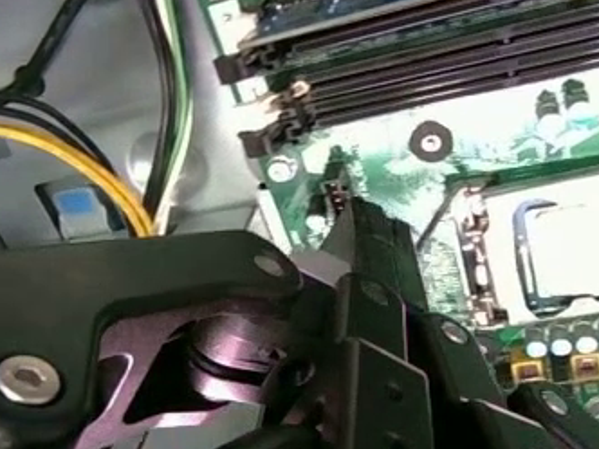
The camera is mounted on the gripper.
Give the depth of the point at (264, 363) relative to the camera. Estimated at 11.5 centimeters.
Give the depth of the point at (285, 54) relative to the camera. Estimated at 18.3 centimeters.
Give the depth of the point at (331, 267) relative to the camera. Estimated at 14.0 centimeters.
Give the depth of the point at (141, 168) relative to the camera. Estimated at 23.1 centimeters.
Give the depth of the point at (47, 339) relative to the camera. Estimated at 7.8 centimeters.
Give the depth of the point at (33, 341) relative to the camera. Estimated at 7.7 centimeters.
